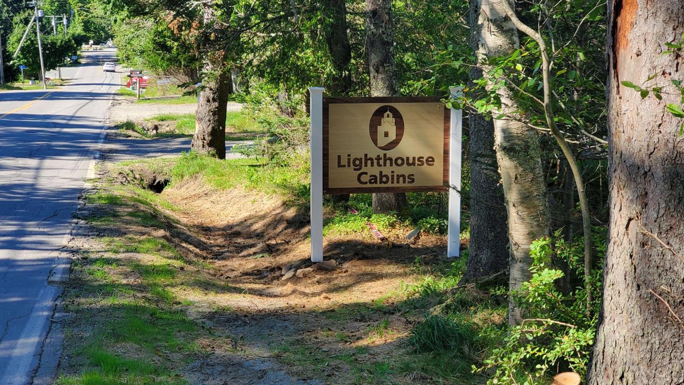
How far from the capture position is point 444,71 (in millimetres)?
9523

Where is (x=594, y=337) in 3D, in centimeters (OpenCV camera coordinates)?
(136, 78, 345)

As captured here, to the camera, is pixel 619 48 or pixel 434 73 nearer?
pixel 619 48

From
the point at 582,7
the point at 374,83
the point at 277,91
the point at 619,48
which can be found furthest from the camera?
the point at 277,91

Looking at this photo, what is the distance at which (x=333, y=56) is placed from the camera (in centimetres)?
1102

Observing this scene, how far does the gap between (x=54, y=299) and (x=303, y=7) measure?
6184 mm

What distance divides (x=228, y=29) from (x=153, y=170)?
561 cm

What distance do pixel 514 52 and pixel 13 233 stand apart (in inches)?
295

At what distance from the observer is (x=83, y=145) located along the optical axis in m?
18.6

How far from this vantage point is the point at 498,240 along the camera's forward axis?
21.0 ft

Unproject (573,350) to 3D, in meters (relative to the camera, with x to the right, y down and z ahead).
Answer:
(1.48, 1.01, 4.10)

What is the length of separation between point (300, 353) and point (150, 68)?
2266cm

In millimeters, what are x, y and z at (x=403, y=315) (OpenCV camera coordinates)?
(607, 1224, 6371)

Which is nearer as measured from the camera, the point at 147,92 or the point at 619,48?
the point at 619,48

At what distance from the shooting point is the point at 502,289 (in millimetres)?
5398

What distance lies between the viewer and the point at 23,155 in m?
15.7

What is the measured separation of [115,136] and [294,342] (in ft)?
57.8

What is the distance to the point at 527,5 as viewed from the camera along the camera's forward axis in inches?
299

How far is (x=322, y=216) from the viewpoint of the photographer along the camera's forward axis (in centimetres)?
873

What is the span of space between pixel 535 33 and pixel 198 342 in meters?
3.65

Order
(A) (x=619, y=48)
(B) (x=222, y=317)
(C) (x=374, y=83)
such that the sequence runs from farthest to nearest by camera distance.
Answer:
(C) (x=374, y=83) > (B) (x=222, y=317) > (A) (x=619, y=48)

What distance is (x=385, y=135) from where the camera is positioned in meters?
8.39

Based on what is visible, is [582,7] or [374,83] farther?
[374,83]
